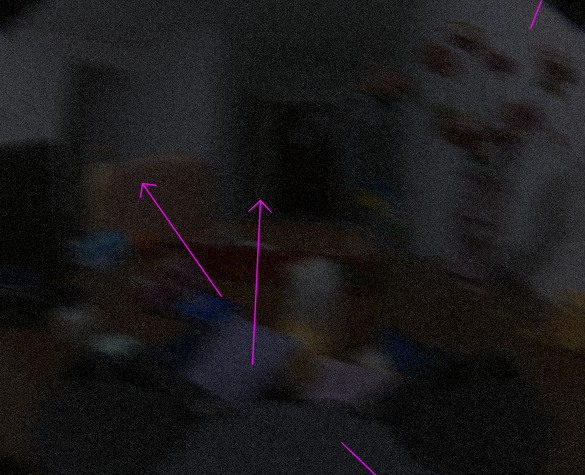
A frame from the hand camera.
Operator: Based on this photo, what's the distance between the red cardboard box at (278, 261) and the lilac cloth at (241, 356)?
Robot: approx. 10 in
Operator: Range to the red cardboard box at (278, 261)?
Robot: approx. 18 in
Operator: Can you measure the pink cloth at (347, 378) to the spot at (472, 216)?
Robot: approx. 19 in
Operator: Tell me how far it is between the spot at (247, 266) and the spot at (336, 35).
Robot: approx. 139 in
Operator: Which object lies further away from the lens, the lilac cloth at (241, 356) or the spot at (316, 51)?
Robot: the spot at (316, 51)
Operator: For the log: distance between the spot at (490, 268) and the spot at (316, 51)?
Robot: approx. 156 in
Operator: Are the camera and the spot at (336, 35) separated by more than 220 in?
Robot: no
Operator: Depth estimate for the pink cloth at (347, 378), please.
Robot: approx. 8 in
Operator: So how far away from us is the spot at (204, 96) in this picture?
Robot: approx. 98 in
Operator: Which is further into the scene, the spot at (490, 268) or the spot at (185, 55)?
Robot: the spot at (185, 55)
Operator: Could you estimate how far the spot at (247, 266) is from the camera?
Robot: approx. 19 in
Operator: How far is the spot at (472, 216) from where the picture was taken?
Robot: approx. 19 in
